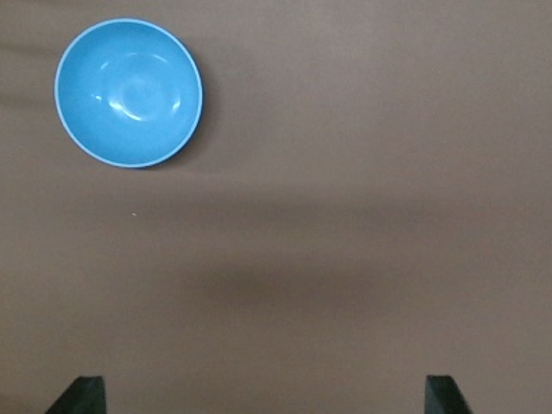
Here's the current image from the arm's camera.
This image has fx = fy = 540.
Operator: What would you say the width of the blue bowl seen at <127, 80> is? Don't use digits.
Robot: five inches
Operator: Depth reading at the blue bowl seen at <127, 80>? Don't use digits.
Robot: twenty-one inches
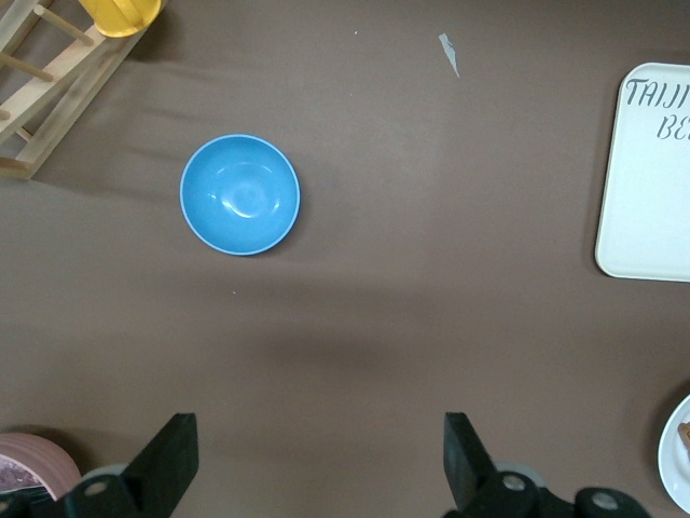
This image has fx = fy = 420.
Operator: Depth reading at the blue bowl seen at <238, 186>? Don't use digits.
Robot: twenty inches
